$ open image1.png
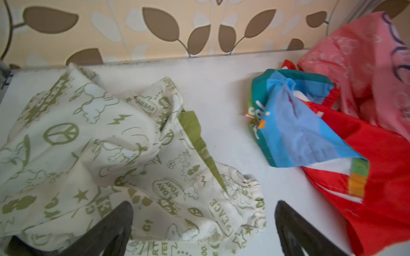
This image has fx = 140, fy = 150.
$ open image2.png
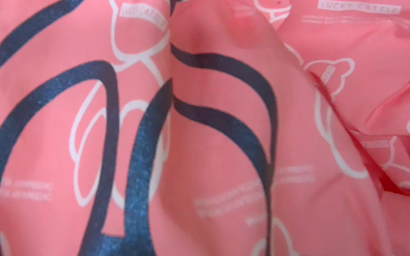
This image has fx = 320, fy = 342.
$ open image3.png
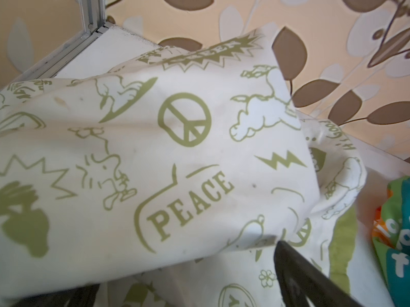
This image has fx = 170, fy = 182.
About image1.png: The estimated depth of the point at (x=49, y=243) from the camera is 116 mm.
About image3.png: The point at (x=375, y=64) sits 399 mm from the camera.
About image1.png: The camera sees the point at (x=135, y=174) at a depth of 231 mm.
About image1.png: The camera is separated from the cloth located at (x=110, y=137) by 183 mm.
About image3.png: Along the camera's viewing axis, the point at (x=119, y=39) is 328 mm out.
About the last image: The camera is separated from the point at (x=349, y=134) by 539 mm.
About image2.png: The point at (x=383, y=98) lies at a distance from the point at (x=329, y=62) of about 37 mm.
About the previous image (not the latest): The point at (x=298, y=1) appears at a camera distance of 210 mm.
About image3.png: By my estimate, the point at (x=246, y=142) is 95 mm from the camera.
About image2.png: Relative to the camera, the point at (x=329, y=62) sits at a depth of 221 mm.
